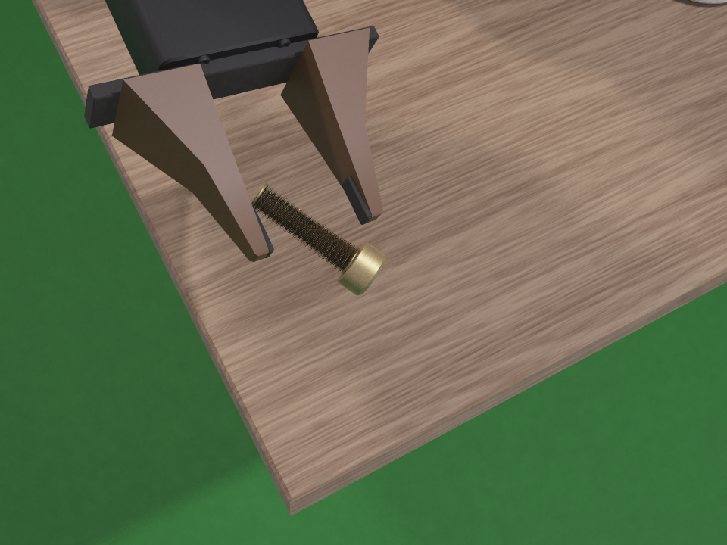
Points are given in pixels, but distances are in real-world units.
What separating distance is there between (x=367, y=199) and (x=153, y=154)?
8.1 centimetres

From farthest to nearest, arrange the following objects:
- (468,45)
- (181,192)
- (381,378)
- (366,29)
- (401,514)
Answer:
(401,514) > (468,45) > (181,192) > (381,378) > (366,29)

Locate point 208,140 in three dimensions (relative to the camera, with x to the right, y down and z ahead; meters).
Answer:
(-0.054, -0.046, 0.292)

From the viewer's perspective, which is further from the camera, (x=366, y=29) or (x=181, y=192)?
(x=181, y=192)

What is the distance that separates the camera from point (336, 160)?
326 millimetres

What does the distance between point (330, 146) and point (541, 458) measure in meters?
1.024

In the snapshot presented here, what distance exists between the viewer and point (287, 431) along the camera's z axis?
15.88 inches

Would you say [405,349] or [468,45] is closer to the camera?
[405,349]

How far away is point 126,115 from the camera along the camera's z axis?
297mm

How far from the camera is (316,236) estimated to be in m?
0.305

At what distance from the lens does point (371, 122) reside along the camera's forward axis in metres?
0.497

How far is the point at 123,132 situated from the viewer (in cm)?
30.7

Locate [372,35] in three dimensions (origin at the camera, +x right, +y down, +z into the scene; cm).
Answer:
(0.4, -9.6, 33.9)

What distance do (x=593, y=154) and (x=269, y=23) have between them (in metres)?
0.250

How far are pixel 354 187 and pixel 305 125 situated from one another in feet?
0.129

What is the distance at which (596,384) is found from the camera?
4.325 ft

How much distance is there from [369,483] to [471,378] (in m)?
0.840

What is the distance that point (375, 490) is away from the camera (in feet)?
3.992

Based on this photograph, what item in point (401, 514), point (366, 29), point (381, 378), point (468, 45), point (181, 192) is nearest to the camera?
point (366, 29)

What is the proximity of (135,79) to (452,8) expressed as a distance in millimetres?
315

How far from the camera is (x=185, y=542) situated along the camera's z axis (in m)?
1.166

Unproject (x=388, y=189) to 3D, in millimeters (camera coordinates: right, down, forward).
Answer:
(14, -47, 475)
